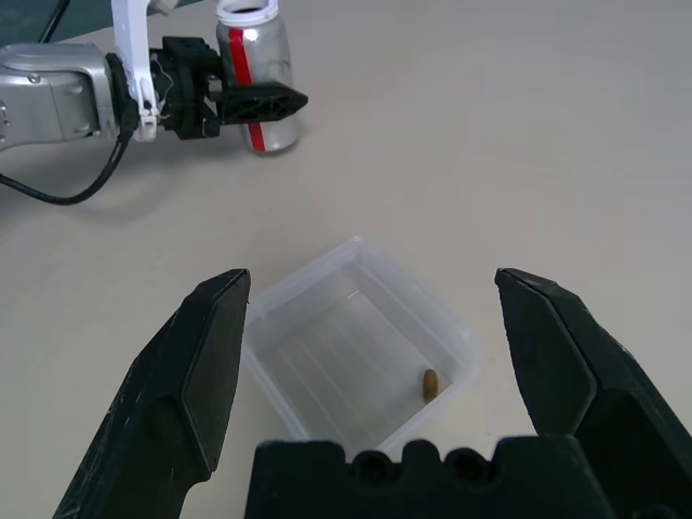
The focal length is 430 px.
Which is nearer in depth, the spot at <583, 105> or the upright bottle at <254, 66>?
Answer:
the upright bottle at <254, 66>
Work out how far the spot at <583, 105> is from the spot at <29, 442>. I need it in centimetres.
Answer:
55.2 cm
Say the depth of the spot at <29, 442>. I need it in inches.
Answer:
10.2 in
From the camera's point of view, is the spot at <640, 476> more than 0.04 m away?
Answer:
yes
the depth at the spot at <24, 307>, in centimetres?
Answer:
32.9 cm
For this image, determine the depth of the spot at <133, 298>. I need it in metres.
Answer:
0.327 m
